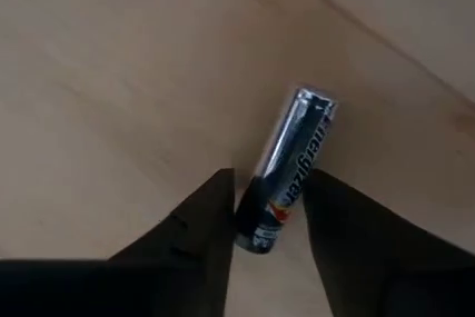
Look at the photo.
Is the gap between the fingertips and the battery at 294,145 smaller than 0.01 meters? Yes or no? no
